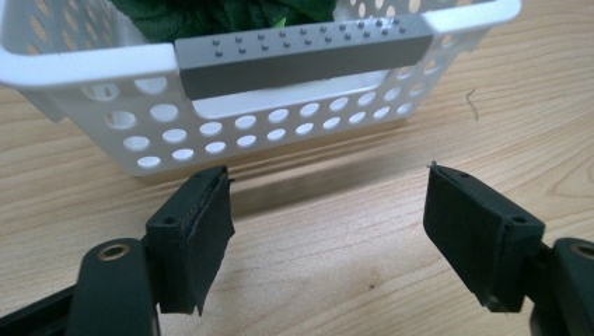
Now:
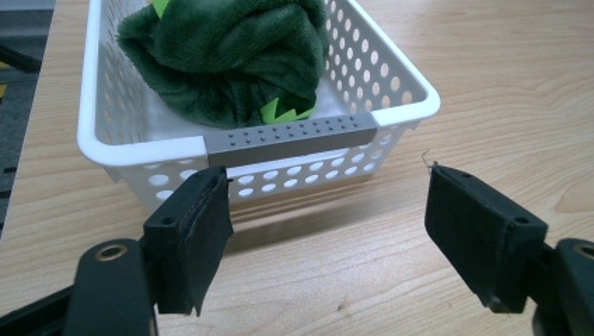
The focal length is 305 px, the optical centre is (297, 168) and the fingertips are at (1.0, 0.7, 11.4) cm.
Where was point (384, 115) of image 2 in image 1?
[442, 18]
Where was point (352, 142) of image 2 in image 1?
[394, 59]
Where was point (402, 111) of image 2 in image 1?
[467, 13]
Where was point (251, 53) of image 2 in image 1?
out of view
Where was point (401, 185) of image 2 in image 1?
[442, 132]
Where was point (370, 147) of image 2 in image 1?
[410, 78]
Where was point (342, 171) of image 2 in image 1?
[370, 113]
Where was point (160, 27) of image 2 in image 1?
out of view
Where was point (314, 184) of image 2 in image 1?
[334, 131]
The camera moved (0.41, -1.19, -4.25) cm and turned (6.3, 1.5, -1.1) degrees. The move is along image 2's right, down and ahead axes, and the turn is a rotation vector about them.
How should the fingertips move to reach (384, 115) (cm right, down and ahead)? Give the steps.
Match in image 1: (442, 18)
Lens distortion: small
Corrected for the turn = (442, 18) rotated by (-6.3, -1.5, 1.1) degrees = (428, 62)
Shift in y = 62 - 115 = -53 px
Pixels from centre = 62 - 168 = -106 px
Depth = (focal length × move down - pixels from centre × move ahead) / shift = (305 × (-1.19) - (-106) × (-4.25)) / (-53) = (-362.95 - 450.5) / (-53) = -813.45 / (-53) = 15.3 cm
Right of the camera = (x - centre x) × depth / focal length = (384 - 297) × 15.3 / 305 = 4.4 cm
Down from the camera = (y - centre y) × depth / focal length = (115 - 168) × 15.3 / 305 = -2.7 cm
From the fingertips = (right, down, depth) - fingertips = (4.4, -2.7, 15.3) - (1.0, 0.7, 11.4) = (3.4, -3.4, 3.9) cm
Would the fingertips close on that exact spot? no
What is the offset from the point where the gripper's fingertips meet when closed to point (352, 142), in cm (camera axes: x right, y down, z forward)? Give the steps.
Match in image 1: (394, 59)
Lens distortion: small
Corrected for the turn = (394, 59) rotated by (-6.3, -1.5, 1.1) degrees = (384, 98)
Shift in y = 98 - 142 = -44 px
Pixels from centre = 98 - 168 = -70 px
Depth = (focal length × move down - pixels from centre × move ahead) / shift = (305 × (-1.19) - (-70) × (-4.25)) / (-44) = (-362.95 - 297.5) / (-44) = -660.45 / (-44) = 15.0 cm
Right of the camera = (x - centre x) × depth / focal length = (352 - 297) × 15.0 / 305 = 2.7 cm
Down from the camera = (y - centre y) × depth / focal length = (142 - 168) × 15.0 / 305 = -1.3 cm
From the fingertips = (right, down, depth) - fingertips = (2.7, -1.3, 15.0) - (1.0, 0.7, 11.4) = (1.7, -2.0, 3.6) cm
Would the fingertips close on that exact spot? no
